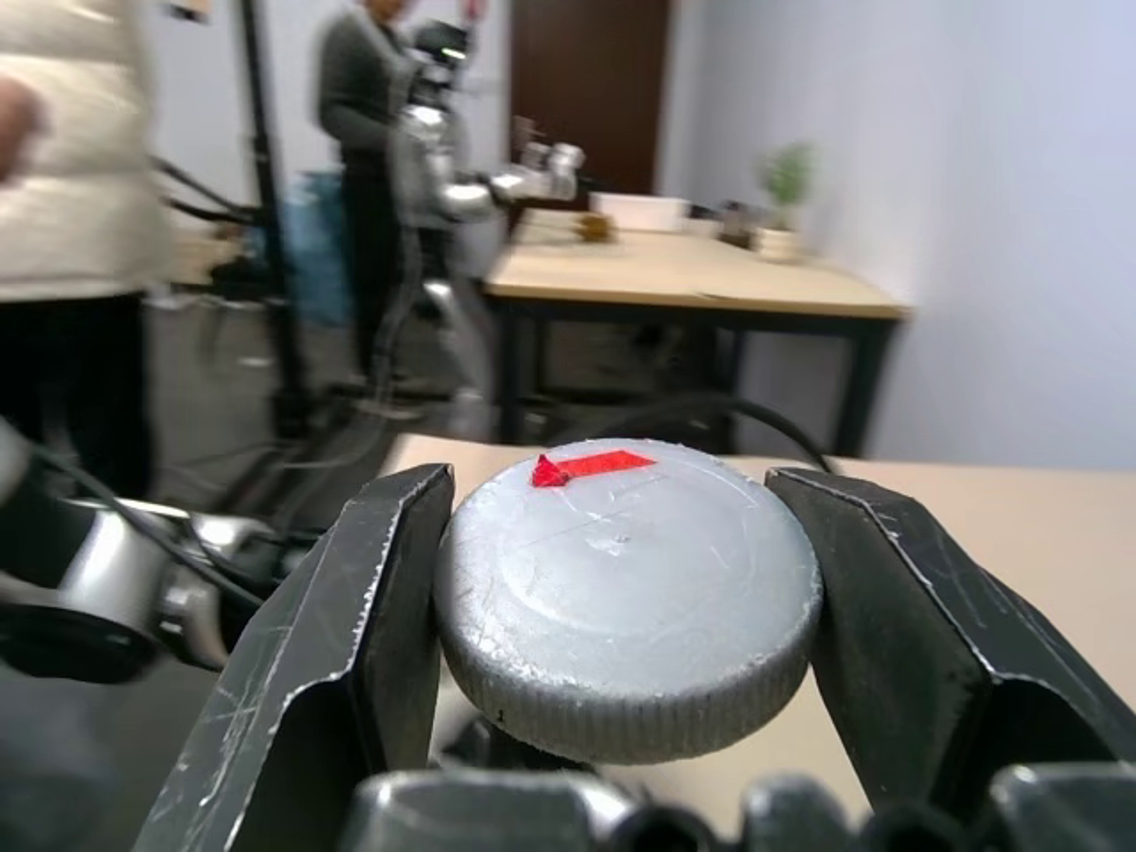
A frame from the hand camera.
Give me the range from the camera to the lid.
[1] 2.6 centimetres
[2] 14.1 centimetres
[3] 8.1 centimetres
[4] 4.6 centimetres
[3] 8.1 centimetres
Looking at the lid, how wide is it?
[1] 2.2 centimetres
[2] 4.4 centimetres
[2] 4.4 centimetres
